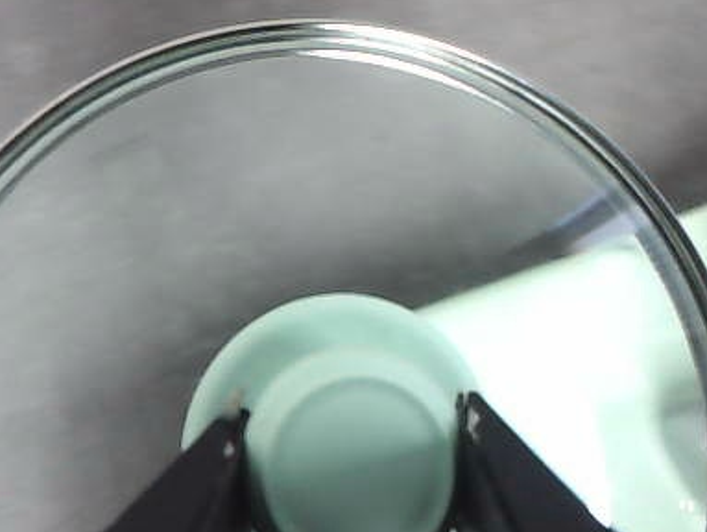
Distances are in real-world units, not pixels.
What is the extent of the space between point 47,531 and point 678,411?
25.3 cm

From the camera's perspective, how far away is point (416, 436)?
0.357 ft

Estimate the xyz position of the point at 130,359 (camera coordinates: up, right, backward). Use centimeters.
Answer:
(-4.0, -9.7, -36.7)

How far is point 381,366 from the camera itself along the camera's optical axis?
0.110 meters

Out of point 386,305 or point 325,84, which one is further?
point 325,84

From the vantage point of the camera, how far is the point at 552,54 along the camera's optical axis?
40.2cm

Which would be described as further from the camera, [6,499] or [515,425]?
[6,499]

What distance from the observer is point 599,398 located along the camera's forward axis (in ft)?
0.952

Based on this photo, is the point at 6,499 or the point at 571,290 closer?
the point at 571,290

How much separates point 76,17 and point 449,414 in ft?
1.112

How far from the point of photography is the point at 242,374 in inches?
4.73

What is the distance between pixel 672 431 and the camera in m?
0.288

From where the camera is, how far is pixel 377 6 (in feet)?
1.312

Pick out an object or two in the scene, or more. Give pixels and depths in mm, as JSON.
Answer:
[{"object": "lid", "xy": [305, 338], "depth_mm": 119}]

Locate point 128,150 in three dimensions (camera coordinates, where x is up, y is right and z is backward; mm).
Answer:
(53, -103, -381)

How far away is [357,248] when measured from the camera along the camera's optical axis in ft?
1.249

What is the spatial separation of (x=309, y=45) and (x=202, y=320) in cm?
23.4

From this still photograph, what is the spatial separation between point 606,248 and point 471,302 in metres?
0.055
